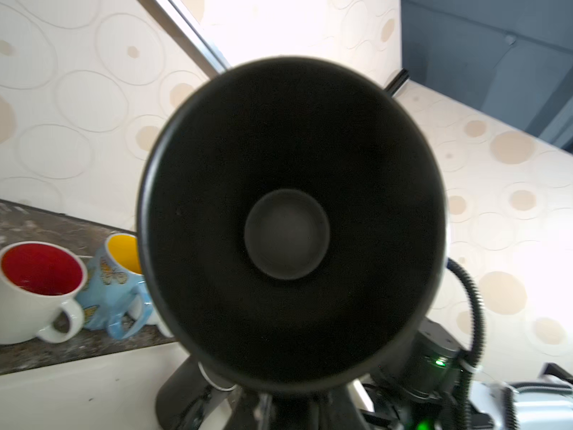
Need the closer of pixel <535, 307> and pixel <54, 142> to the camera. Pixel <54, 142>
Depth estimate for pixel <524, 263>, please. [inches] 24.3 in
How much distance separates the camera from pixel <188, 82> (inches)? 20.3 in
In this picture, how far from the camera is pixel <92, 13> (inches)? 15.1 in
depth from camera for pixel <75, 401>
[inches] 11.5 in
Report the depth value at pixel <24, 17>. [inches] 13.5 in
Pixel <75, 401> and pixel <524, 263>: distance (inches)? 37.2 in
